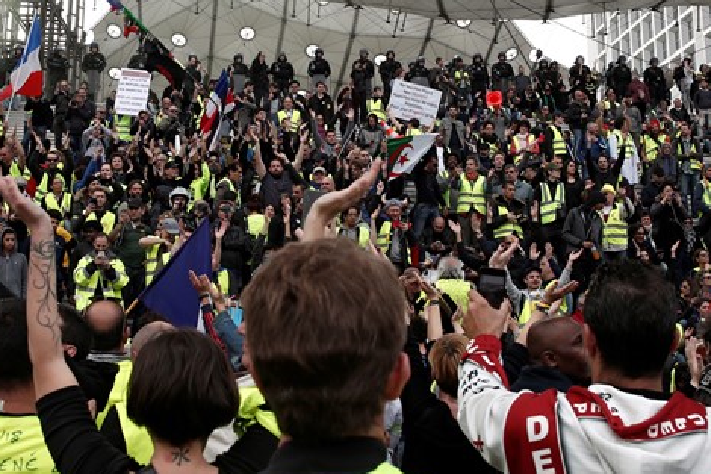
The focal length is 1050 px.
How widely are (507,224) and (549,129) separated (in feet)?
13.0

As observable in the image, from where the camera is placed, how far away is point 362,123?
800 inches

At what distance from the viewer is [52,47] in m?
28.0

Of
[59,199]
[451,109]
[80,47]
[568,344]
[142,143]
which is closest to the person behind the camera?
[568,344]

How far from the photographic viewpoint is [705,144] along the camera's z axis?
2198 centimetres

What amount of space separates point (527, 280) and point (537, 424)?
931 centimetres

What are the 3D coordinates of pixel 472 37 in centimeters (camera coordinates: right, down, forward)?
(449, -767, 3991)

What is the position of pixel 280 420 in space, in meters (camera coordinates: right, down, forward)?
(-0.12, 0.30, 1.73)

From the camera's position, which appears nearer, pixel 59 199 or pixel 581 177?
pixel 59 199

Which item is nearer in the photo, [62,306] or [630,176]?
[62,306]

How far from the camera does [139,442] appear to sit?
123 inches

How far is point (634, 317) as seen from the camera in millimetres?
2774

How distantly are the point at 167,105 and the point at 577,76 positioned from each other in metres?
10.4

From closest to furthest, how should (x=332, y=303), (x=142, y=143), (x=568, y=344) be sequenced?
1. (x=332, y=303)
2. (x=568, y=344)
3. (x=142, y=143)

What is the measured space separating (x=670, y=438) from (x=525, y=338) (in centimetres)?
97

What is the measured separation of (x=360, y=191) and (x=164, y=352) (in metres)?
0.64

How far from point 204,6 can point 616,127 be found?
18391 mm

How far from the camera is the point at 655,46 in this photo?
227 ft

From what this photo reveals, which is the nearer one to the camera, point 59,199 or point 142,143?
point 59,199

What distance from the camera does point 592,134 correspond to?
18.9 metres

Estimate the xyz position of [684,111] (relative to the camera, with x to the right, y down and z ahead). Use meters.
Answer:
(7.29, -2.81, 23.52)

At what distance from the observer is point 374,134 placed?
61.8ft

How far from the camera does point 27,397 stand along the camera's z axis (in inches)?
114
